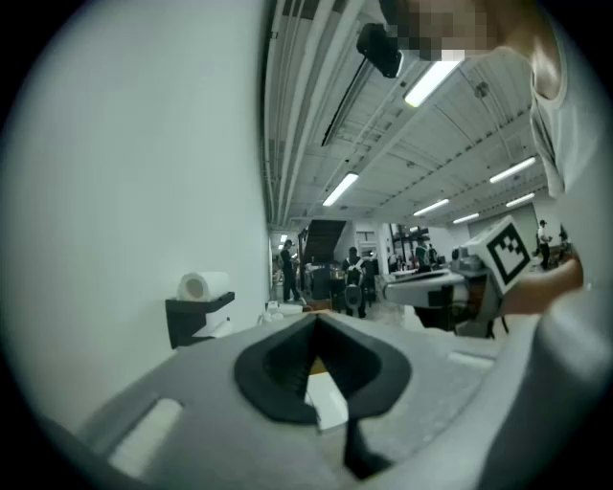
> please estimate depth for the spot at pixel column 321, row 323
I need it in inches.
3.8 inches or so.
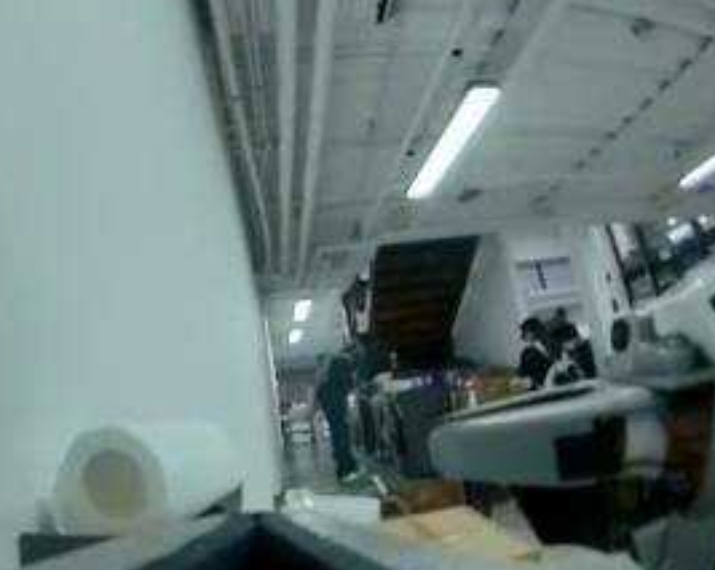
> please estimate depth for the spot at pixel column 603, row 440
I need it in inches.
5.6 inches or so.
